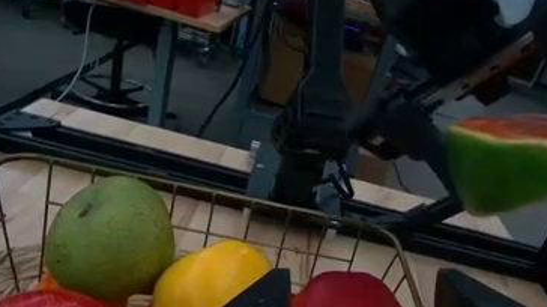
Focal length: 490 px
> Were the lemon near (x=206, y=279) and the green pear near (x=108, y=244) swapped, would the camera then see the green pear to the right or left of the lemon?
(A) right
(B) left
(A) right
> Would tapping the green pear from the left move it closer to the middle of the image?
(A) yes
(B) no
(A) yes
